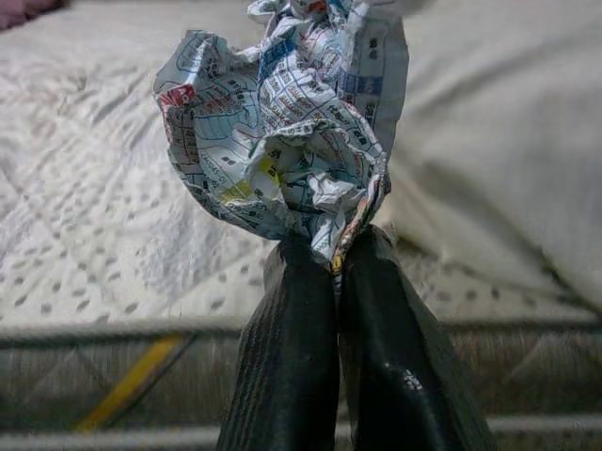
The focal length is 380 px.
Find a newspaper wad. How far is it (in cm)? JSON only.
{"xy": [280, 124], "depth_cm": 9.3}
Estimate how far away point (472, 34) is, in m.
0.234
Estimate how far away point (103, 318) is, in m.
0.233
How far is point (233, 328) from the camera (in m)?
0.226
